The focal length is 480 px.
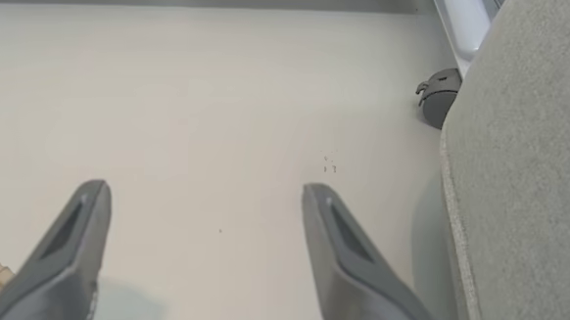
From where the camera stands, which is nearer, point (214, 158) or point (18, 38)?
point (214, 158)

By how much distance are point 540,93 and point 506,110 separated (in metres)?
0.027

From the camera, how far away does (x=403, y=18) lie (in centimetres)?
63.1

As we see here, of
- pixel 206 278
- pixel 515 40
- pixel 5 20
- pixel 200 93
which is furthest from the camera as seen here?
pixel 5 20

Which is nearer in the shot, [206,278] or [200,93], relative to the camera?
[206,278]

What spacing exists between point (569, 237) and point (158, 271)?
289mm

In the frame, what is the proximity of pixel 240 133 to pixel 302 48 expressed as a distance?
15.3 centimetres

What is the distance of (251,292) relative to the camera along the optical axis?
0.386 meters

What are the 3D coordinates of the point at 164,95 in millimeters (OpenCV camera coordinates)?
(-133, -72, 519)

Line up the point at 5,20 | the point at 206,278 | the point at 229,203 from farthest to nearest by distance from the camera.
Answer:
the point at 5,20 > the point at 229,203 > the point at 206,278

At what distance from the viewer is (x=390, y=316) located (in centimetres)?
7.9

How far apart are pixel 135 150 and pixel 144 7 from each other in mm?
253

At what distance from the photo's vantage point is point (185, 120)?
49.8 cm

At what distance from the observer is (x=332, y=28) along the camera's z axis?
0.610m

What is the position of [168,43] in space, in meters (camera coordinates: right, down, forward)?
(-0.142, -0.144, 0.578)

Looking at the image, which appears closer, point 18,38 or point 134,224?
point 134,224

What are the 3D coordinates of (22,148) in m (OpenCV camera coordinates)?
(-0.270, -0.012, 0.457)

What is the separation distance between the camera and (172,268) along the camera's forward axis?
1.286 ft

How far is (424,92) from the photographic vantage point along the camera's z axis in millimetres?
508

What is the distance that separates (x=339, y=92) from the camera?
1.772ft

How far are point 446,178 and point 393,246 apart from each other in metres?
0.114

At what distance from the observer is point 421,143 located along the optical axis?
19.78 inches

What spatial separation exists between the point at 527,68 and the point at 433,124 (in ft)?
0.894
